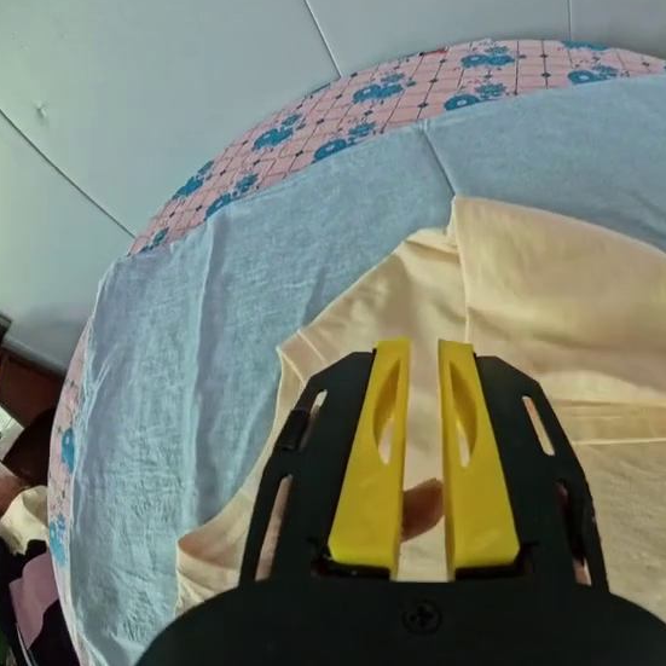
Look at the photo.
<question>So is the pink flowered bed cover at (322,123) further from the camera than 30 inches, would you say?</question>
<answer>no</answer>
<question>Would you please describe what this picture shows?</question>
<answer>A black gripper with yellow jaws is held over a cream-coloured piece of fabric that looks like a garment, lying on a light blue cloth on top of a pink cover with blue flowers, with a pale wall behind.</answer>
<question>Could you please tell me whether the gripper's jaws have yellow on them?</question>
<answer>Yes, they do.</answer>
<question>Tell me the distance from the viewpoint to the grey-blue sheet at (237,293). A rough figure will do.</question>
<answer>around 16 inches</answer>
